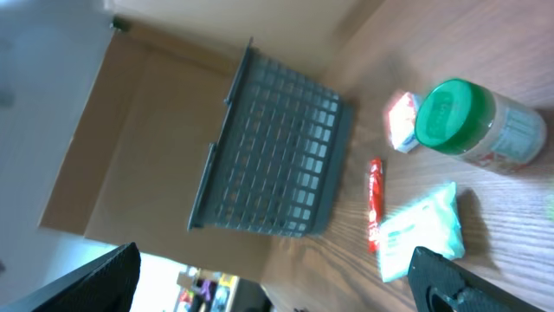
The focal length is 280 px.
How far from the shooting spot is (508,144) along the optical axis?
232 mm

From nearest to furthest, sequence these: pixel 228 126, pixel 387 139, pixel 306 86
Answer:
pixel 387 139
pixel 228 126
pixel 306 86

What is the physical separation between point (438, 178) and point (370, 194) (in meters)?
0.120

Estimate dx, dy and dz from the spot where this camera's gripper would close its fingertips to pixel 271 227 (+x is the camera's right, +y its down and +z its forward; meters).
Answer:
(-0.006, 0.112, 0.473)

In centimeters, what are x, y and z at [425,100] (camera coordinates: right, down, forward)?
(14.9, -5.3, 27.5)

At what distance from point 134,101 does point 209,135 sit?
11.14 inches

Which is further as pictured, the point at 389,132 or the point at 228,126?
the point at 228,126

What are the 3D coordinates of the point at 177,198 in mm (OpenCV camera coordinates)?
(-336, 150, 976)

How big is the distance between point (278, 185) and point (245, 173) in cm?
7.3

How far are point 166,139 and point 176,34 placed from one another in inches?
15.55

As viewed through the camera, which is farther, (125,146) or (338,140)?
(125,146)

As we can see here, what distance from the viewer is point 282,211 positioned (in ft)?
1.893

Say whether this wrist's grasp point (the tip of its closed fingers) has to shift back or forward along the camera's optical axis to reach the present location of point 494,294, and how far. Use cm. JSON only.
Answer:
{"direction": "back", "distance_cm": 3.2}

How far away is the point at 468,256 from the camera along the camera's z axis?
0.274 m

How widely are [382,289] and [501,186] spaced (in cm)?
20.2

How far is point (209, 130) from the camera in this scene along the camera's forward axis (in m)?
1.027

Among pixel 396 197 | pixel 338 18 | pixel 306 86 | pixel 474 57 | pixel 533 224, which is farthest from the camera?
pixel 338 18

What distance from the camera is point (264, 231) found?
0.566 m

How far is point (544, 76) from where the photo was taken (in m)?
0.256

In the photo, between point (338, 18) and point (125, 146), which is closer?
point (338, 18)

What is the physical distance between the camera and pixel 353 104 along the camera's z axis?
0.670m

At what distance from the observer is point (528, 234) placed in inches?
9.06

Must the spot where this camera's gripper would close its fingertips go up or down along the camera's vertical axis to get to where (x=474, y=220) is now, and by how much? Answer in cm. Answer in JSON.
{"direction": "down", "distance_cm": 3.1}

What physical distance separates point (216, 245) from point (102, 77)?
71.0cm

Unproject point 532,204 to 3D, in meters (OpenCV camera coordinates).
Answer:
(0.217, 0.041, 0.234)

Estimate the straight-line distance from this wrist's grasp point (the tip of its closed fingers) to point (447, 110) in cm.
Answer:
22.6

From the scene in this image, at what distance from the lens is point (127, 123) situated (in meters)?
0.974
